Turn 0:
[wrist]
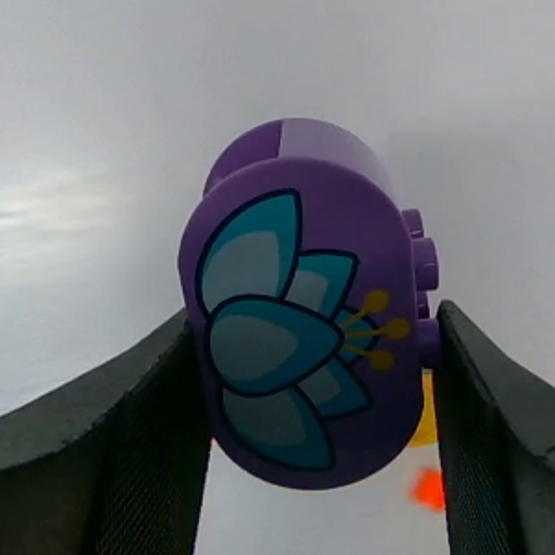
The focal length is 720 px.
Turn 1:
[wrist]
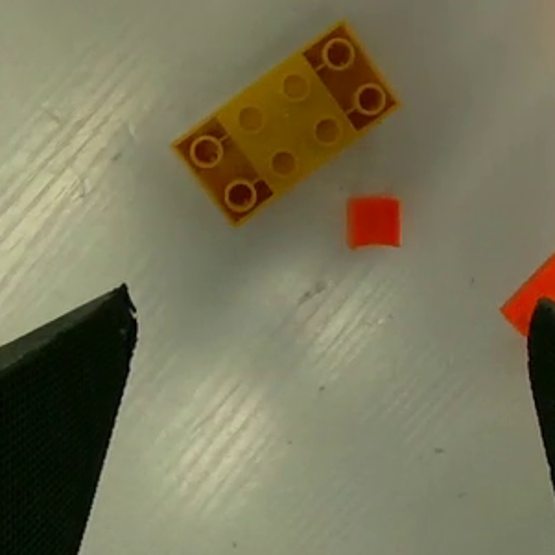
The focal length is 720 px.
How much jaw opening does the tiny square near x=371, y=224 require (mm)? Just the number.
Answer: 18
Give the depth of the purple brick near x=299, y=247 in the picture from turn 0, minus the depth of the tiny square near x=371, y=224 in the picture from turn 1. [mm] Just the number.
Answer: -119
